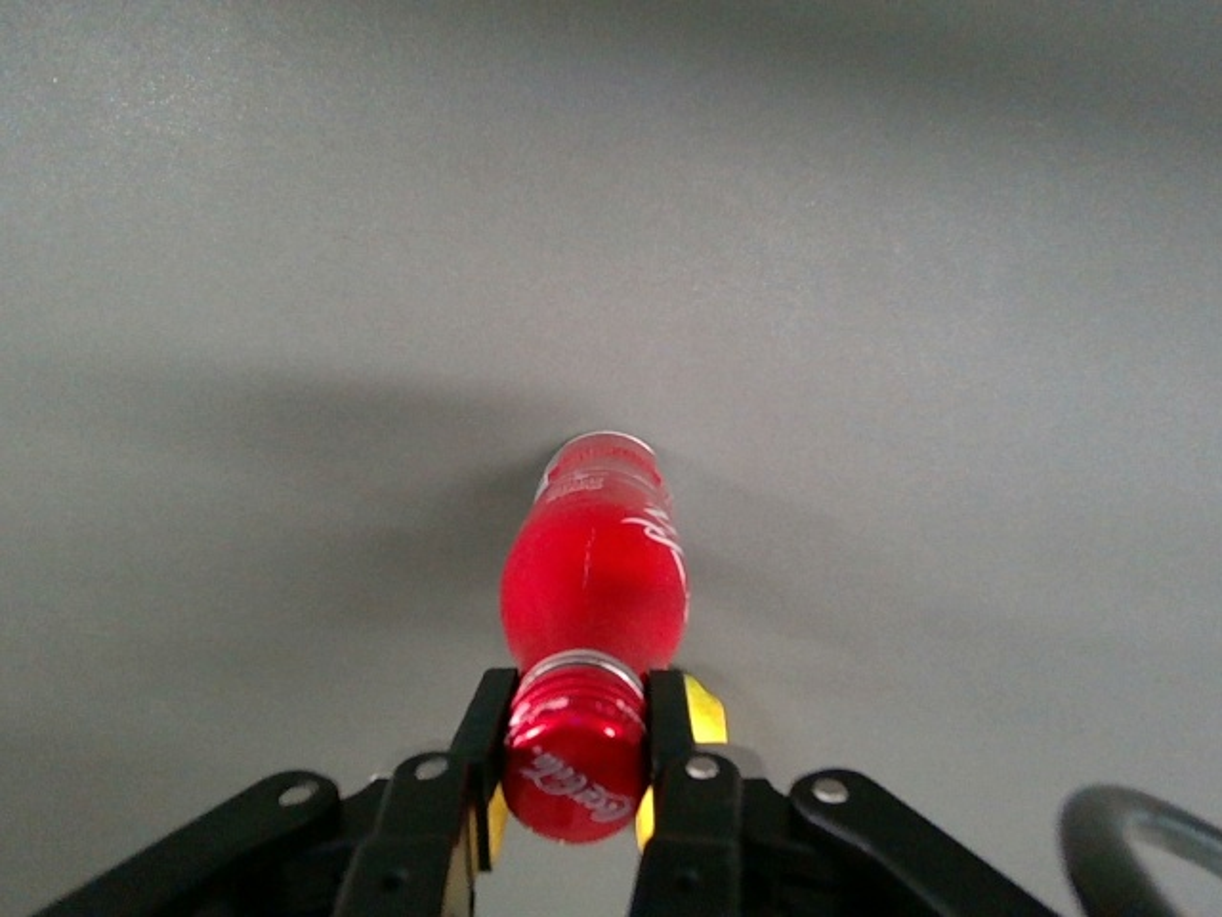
The red cap at x=575, y=778 has a width of 2.2 cm.
Between the bottle at x=596, y=577 and the red cap at x=575, y=778, the object deeper in the scene is the bottle.
